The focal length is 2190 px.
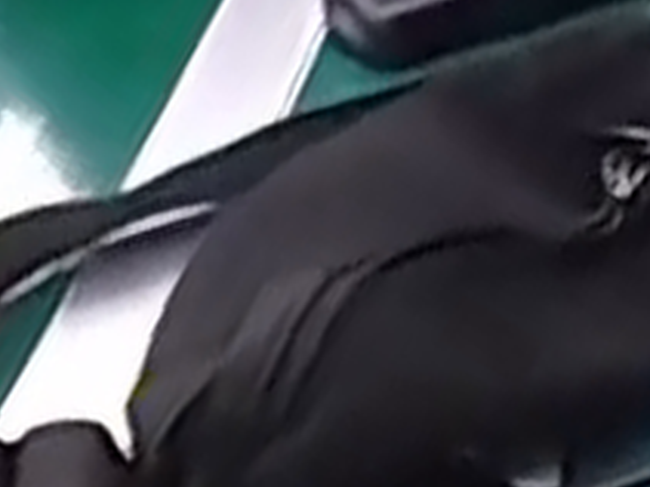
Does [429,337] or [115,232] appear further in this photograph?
[115,232]

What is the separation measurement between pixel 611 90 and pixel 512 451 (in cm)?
13.3

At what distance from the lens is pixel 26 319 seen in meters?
0.621

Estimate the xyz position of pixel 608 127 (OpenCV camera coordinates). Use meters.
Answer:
(0.077, -0.032, 0.592)

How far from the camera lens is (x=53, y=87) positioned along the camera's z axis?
2.917ft

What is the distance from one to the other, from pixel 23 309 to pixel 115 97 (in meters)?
0.246

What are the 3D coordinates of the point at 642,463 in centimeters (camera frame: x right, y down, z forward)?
(7.5, 5.2, 51.4)

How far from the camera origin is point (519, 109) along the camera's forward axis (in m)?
0.608

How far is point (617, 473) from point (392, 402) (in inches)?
2.23

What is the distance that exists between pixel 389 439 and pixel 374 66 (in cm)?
21.9

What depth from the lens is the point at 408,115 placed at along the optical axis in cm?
60.9

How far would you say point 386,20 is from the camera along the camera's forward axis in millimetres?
700

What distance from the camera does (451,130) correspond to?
608 mm

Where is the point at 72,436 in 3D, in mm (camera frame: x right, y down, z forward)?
(-59, 45, 526)

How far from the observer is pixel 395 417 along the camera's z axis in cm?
50.9

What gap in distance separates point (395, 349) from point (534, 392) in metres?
0.035

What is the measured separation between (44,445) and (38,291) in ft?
0.366

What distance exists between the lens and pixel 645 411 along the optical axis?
52.7 cm

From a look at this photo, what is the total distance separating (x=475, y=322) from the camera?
530 mm
